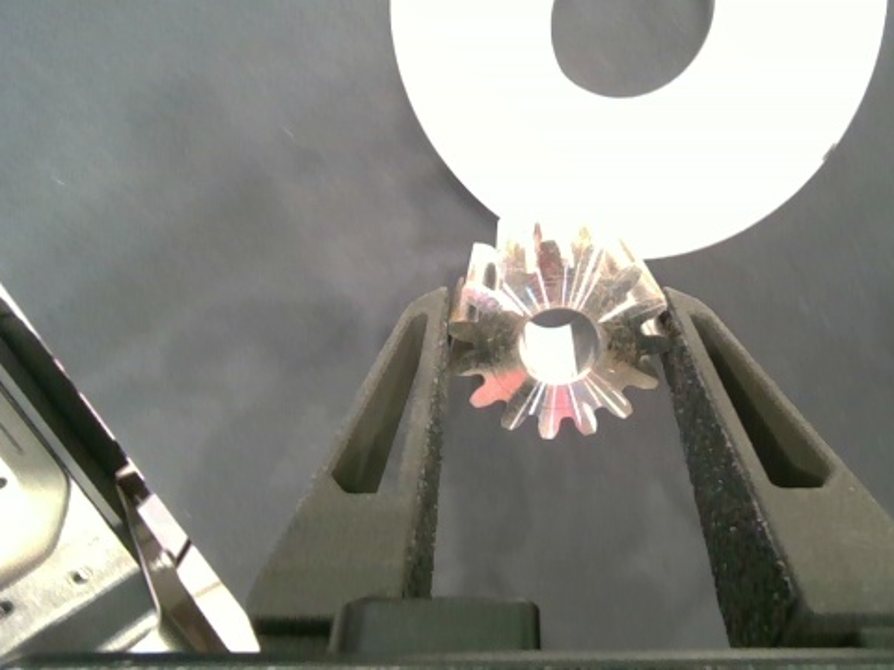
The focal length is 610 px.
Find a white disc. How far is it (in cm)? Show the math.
Pixel: (665, 166)
Edge pixels: (425, 129), (844, 129)
Span in pixels = 844 - 425 = 419 px
True span ≈ 12.4 cm
Distance from the camera = focal length * true span / span in pixels = 610 * 12.4 / 419 = 18.1 cm
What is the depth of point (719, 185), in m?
0.182
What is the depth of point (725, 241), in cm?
19.1
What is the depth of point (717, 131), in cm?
17.8
